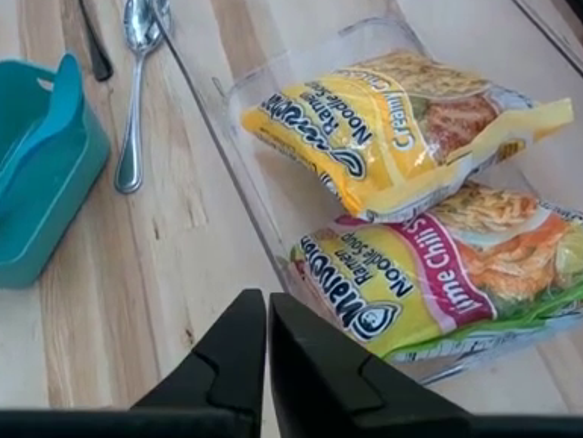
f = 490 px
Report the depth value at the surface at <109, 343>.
12.1 inches
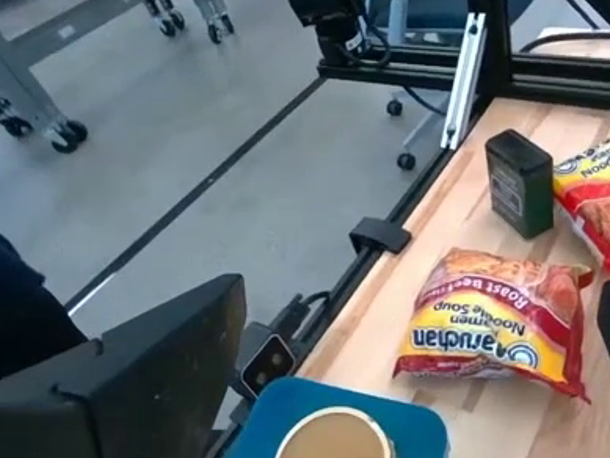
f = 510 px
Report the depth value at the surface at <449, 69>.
25.4 inches
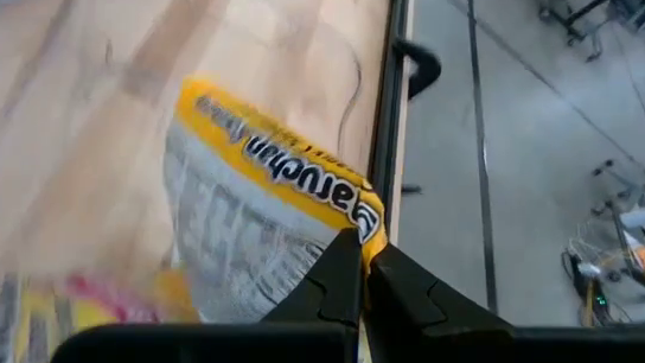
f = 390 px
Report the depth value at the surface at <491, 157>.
89.6 inches
